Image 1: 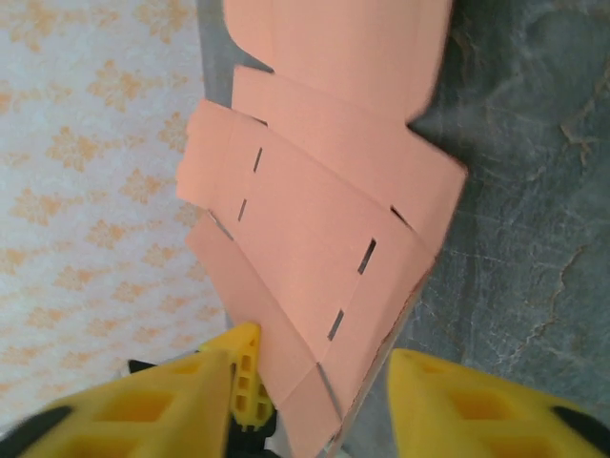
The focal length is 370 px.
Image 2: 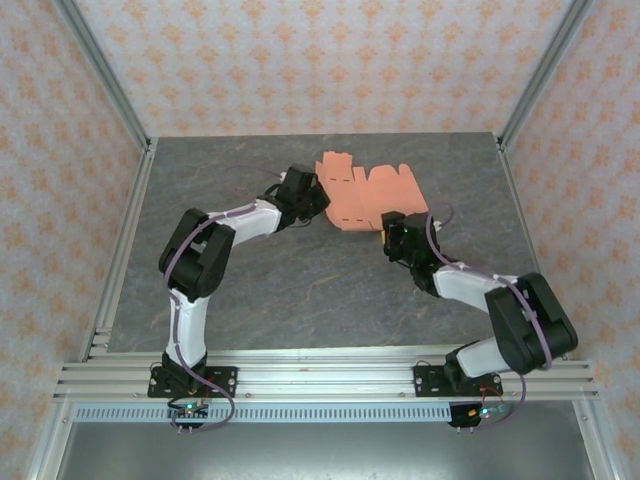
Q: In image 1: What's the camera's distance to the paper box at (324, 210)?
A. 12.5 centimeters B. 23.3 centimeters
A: B
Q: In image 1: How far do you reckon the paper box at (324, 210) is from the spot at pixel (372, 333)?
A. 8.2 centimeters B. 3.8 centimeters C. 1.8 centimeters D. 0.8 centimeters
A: A
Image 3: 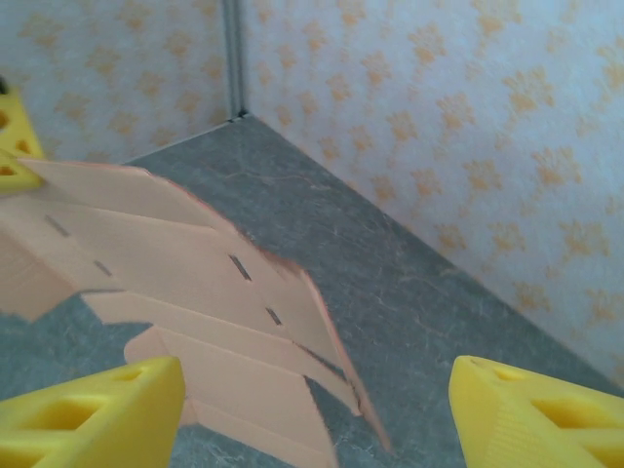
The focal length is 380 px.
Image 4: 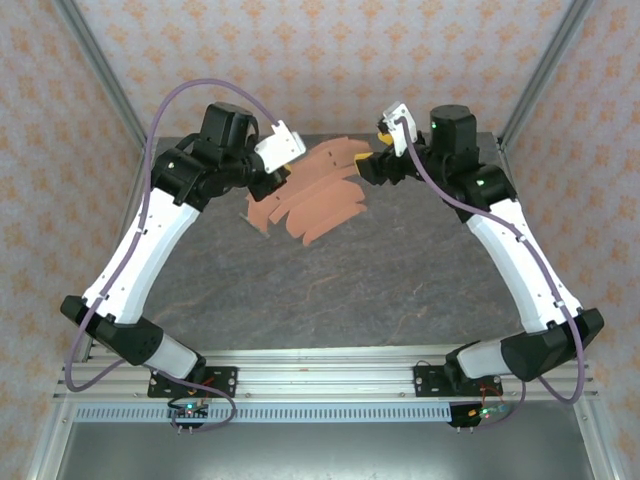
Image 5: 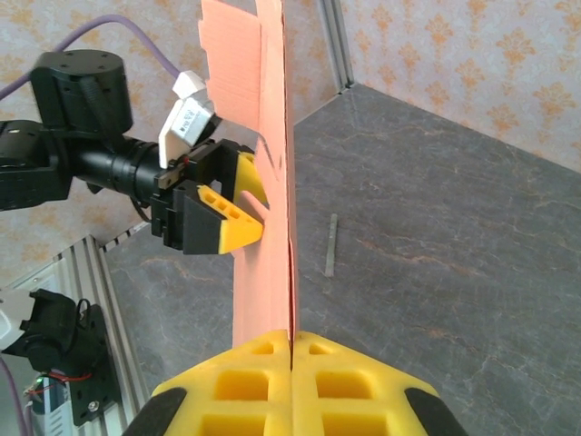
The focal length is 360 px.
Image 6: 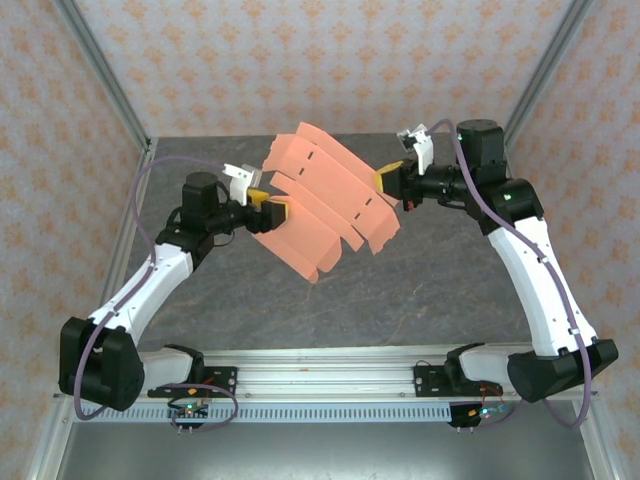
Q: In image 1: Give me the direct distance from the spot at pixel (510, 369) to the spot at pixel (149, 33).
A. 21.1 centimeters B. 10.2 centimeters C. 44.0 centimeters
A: C
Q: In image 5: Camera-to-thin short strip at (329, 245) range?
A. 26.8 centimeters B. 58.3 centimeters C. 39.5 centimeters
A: B
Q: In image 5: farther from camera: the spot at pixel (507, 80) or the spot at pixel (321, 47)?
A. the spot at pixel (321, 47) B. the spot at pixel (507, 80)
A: A
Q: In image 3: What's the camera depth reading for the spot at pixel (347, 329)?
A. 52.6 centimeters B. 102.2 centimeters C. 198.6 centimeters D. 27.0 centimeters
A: A
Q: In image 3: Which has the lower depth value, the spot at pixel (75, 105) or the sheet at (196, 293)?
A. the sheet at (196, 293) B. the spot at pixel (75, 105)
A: A
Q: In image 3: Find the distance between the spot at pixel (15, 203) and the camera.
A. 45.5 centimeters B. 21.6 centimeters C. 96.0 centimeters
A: B
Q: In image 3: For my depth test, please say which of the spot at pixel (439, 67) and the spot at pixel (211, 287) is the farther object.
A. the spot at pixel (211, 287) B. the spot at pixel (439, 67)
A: B
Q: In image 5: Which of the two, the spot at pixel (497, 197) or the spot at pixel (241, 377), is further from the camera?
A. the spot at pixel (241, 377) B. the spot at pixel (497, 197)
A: B
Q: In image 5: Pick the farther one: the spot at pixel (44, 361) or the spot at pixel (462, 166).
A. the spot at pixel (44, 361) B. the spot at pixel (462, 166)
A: B
